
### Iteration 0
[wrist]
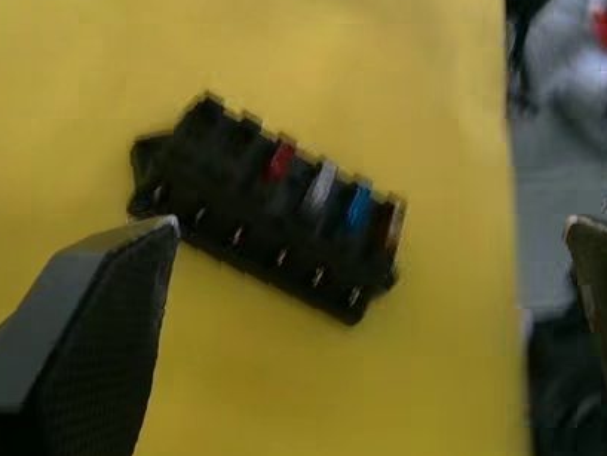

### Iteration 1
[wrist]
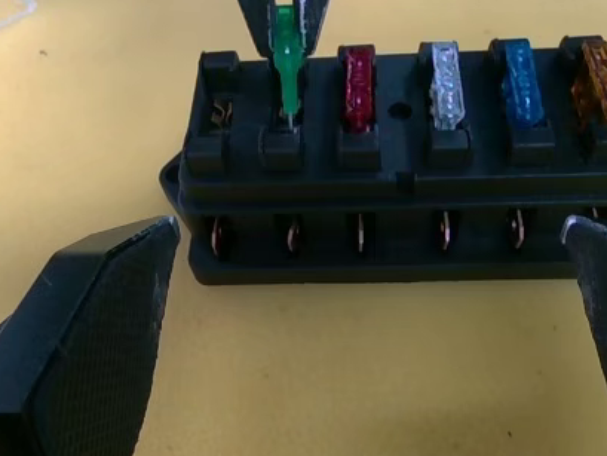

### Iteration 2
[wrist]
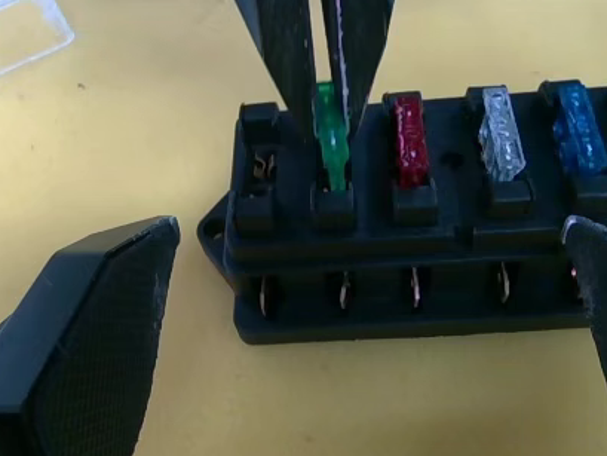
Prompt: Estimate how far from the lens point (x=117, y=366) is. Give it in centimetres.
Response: 7.8

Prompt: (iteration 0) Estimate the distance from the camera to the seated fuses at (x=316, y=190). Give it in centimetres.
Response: 20.8

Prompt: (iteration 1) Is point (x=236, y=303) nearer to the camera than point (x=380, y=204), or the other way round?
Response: point (x=380, y=204)

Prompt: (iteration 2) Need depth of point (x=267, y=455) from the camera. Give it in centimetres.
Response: 12.2

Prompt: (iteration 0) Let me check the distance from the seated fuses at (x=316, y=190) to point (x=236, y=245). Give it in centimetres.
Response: 3.4

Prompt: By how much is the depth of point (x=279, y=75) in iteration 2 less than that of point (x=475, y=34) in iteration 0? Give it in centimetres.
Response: 33.9

